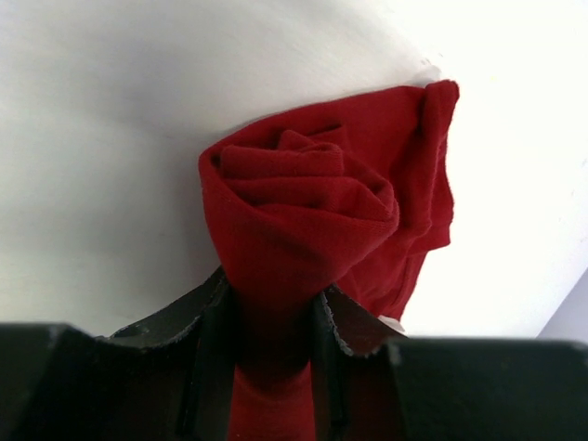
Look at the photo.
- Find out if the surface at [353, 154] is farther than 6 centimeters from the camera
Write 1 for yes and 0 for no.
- 1
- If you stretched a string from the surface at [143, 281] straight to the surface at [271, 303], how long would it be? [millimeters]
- 60 millimeters
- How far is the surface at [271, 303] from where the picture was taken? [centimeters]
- 12 centimeters
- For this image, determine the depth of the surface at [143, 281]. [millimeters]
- 147 millimeters
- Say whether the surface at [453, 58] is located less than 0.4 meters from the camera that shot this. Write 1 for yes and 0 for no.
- 1
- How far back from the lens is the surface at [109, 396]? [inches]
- 2 inches
